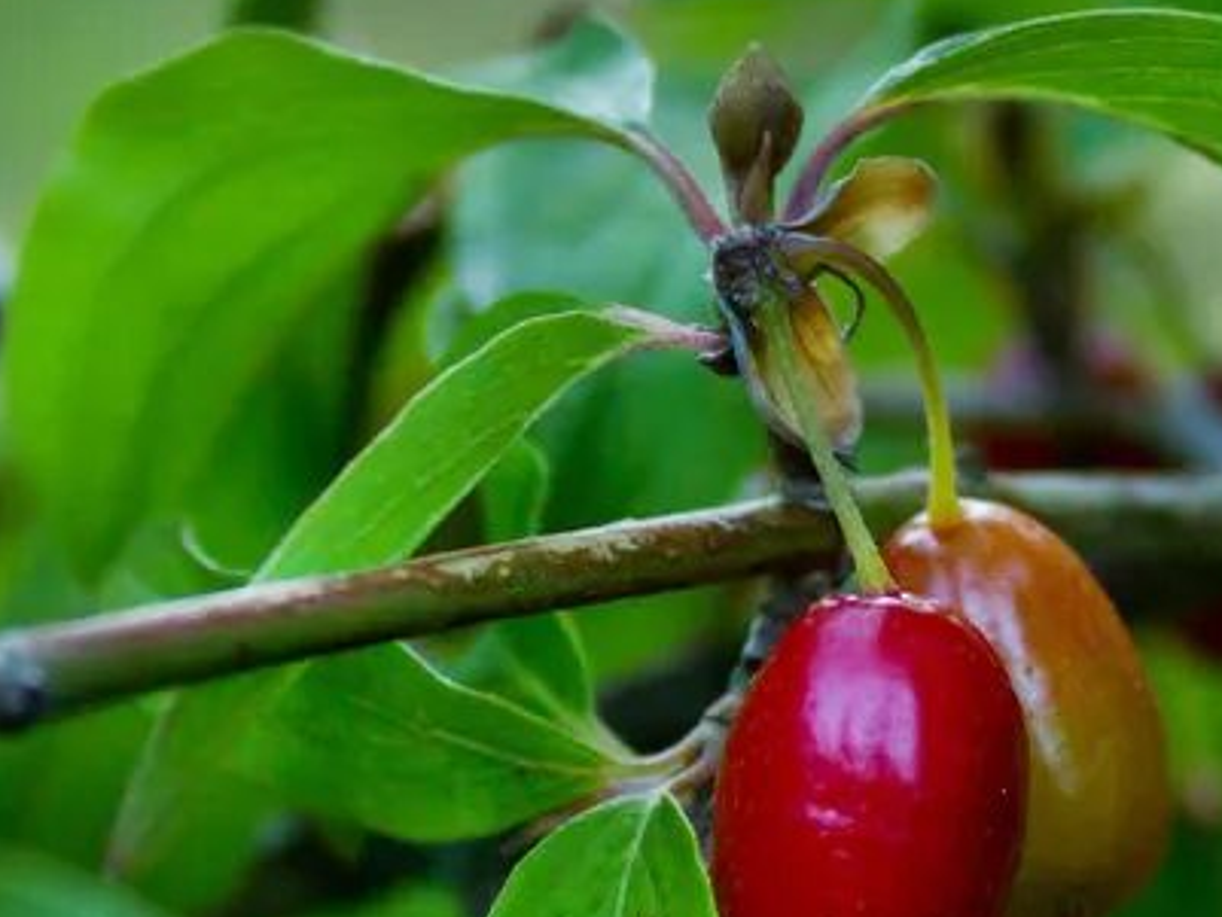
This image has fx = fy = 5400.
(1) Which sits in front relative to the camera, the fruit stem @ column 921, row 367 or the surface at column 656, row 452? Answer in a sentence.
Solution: Comparing how far the fruit stem @ column 921, row 367 and the surface at column 656, row 452 are from the camera, the nearer is the fruit stem @ column 921, row 367.
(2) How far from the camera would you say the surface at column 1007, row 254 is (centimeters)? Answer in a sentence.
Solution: The estimated depth of the surface at column 1007, row 254 from the camera is 26.6cm.
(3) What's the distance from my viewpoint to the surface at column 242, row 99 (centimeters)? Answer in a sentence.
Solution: In camera coordinates, the surface at column 242, row 99 has a depth of 19.3cm.
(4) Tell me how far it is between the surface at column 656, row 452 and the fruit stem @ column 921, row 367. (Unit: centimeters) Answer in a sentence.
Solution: The Euclidean distance from the surface at column 656, row 452 to the fruit stem @ column 921, row 367 measures 3.3cm.
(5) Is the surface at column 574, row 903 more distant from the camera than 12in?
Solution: No
